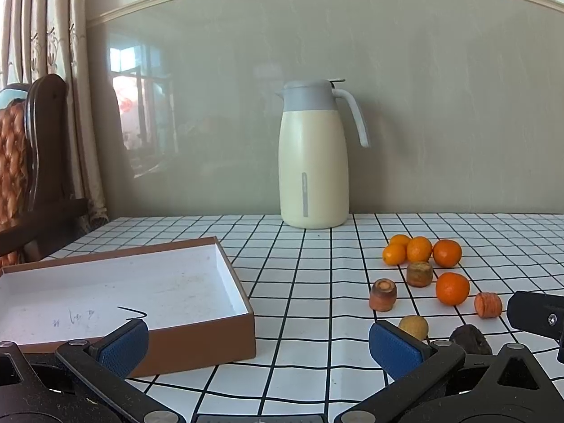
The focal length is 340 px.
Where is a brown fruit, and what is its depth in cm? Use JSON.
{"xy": [384, 295], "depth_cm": 32.3}
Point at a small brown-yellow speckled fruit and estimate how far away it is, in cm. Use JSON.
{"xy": [416, 321], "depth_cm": 27.0}
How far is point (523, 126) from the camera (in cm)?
56.5
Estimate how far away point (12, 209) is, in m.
0.628
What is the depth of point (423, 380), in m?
0.071
